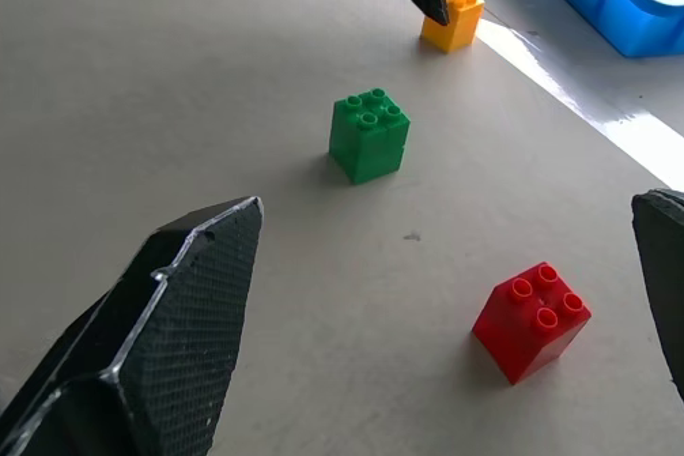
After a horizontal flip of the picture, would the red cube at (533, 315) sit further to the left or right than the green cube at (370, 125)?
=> left
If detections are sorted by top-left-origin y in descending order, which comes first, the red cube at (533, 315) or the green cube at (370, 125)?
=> the red cube
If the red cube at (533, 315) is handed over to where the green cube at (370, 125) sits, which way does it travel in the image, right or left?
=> left
